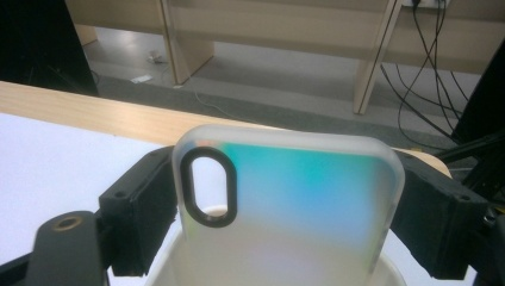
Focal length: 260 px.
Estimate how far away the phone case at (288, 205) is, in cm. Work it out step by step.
Physical size ≈ 6.7 cm
Edge pixels: (179, 205), (396, 205)
Size in pixels = 396 - 179 = 217 px
Depth = focal length * physical size / size in pixels = 260 * 6.7 / 217 = 8.0 cm
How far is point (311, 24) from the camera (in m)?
1.338
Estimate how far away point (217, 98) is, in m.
1.660
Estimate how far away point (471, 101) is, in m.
1.004
